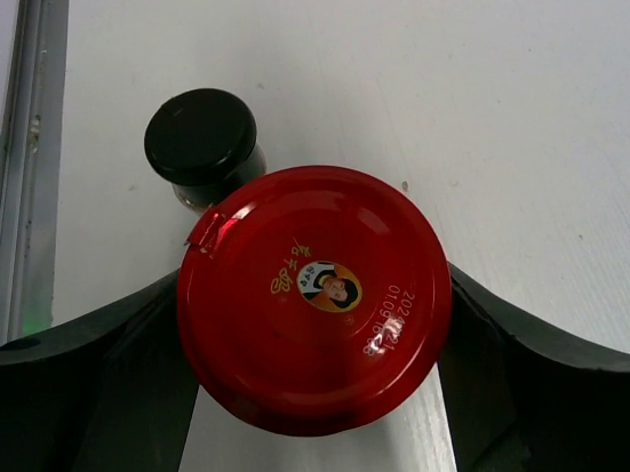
> teleop here, will the red-lidded jar @ x=315, y=298 fit between the pads at 4 cm open?
no
> In this picture, how far from the camera is the red-lidded jar @ x=315, y=298, in cm?
10.9 cm
